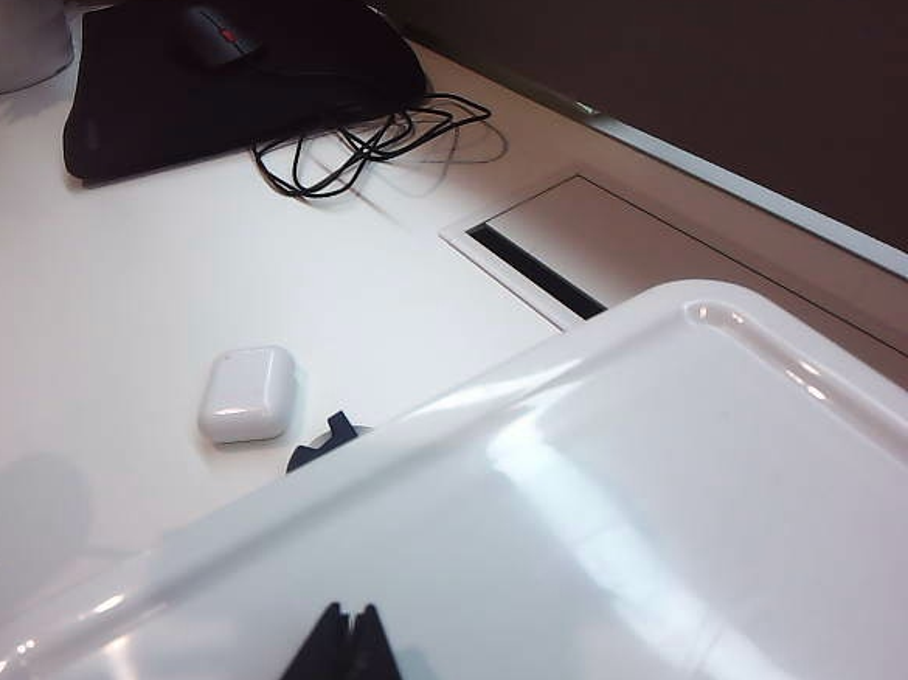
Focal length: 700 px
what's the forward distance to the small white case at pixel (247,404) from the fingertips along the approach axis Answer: To be level with the small white case at pixel (247,404), the gripper must still advance 21.5 cm.
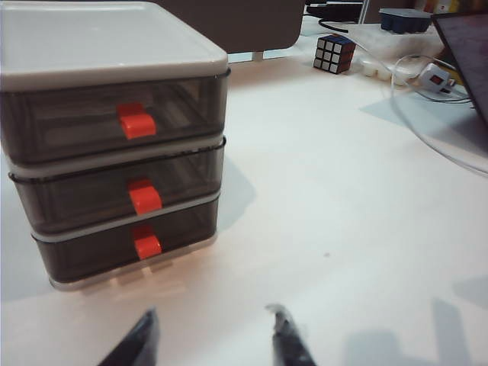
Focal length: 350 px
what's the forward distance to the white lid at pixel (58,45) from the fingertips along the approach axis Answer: To be level with the white lid at pixel (58,45), the gripper must still advance 16.1 cm.
